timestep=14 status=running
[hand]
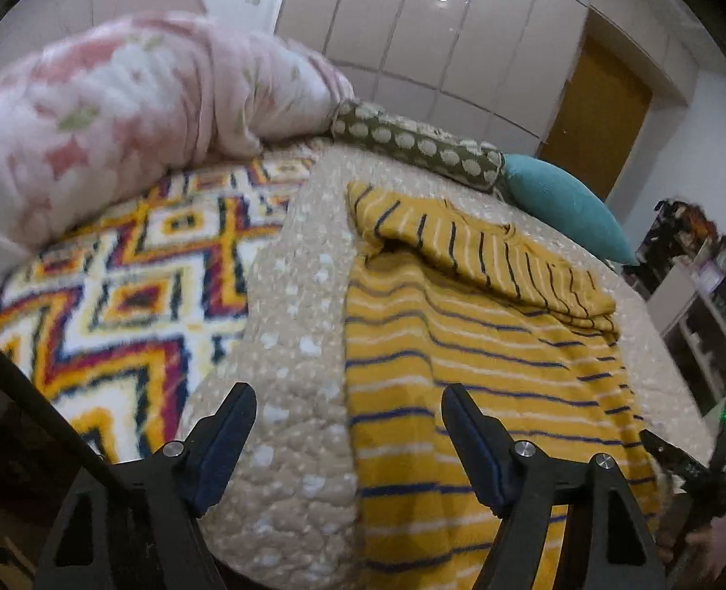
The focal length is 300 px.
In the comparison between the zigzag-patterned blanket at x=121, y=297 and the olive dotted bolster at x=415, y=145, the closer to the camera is the zigzag-patterned blanket.
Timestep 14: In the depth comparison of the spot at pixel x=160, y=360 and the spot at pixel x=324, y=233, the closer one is the spot at pixel x=160, y=360.
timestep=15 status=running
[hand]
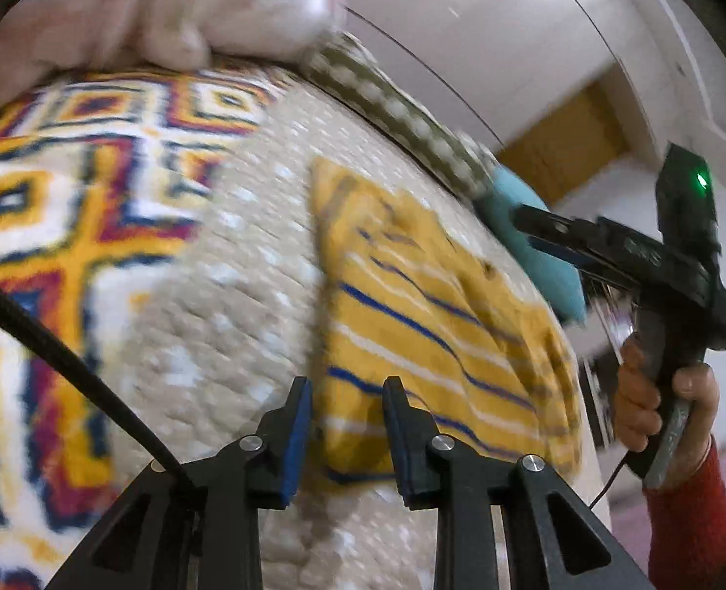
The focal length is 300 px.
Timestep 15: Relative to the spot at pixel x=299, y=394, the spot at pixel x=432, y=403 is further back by 3.5 centimetres.
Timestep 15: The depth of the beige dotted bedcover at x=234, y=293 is 13.3 centimetres.
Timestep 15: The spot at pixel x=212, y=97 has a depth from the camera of 21.8 centimetres.
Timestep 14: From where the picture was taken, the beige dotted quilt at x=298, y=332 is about 21.0 centimetres away.
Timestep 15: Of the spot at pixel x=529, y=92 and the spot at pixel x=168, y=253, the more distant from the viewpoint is the spot at pixel x=529, y=92.
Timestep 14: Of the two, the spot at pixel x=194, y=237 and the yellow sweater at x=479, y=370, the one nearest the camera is the yellow sweater at x=479, y=370.
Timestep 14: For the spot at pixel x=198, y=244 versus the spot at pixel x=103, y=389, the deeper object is the spot at pixel x=198, y=244.
